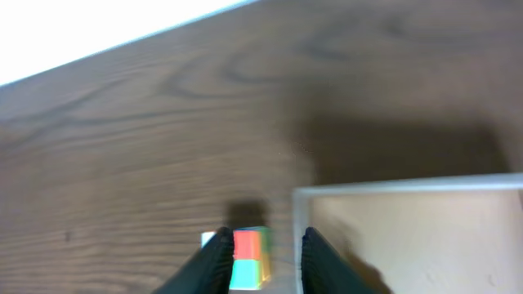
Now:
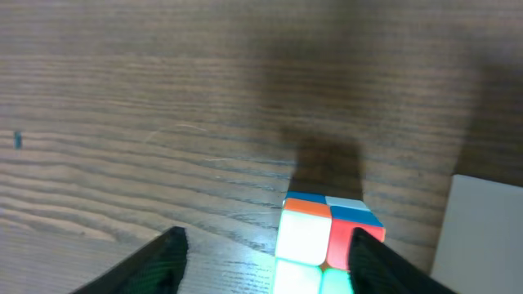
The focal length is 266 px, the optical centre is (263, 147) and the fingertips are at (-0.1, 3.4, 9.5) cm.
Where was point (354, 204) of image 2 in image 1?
[261, 228]
